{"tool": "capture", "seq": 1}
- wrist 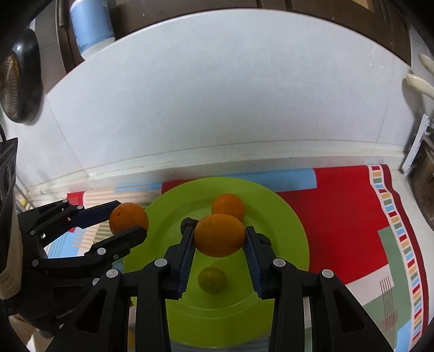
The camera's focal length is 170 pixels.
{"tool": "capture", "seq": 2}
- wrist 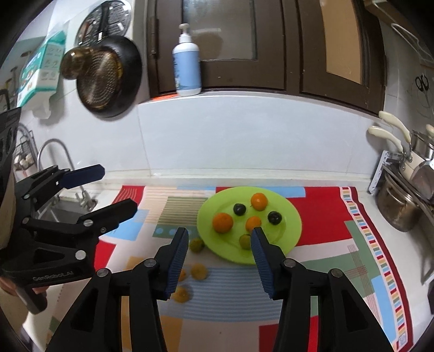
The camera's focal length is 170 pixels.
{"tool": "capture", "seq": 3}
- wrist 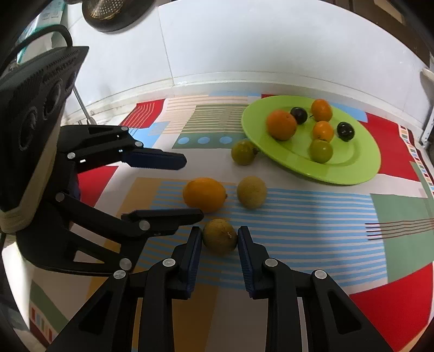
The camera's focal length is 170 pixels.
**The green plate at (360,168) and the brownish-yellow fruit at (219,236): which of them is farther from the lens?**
The green plate.

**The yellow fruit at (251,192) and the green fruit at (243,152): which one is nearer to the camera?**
The yellow fruit.

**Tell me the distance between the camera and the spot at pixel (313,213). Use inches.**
5.5 inches.

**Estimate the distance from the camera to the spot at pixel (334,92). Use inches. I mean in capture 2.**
13.1 inches.

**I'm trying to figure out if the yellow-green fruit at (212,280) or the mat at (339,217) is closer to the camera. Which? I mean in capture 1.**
The yellow-green fruit.

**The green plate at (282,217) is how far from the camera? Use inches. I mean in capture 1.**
7.4 inches.

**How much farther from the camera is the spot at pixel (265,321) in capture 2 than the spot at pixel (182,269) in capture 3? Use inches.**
4.3 inches.

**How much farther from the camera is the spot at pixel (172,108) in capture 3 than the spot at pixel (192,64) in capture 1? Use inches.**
6.2 inches.

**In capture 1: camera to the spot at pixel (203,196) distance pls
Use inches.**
9.1 inches.

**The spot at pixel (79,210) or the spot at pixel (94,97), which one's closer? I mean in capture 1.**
The spot at pixel (79,210).

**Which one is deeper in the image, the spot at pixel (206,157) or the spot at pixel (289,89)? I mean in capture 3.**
The spot at pixel (289,89).

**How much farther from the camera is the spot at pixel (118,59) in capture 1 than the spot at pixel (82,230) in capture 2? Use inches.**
2.0 inches.

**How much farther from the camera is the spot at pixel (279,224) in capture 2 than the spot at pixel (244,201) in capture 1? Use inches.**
4.6 inches.

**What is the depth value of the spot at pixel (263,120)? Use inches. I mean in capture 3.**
8.9 inches.

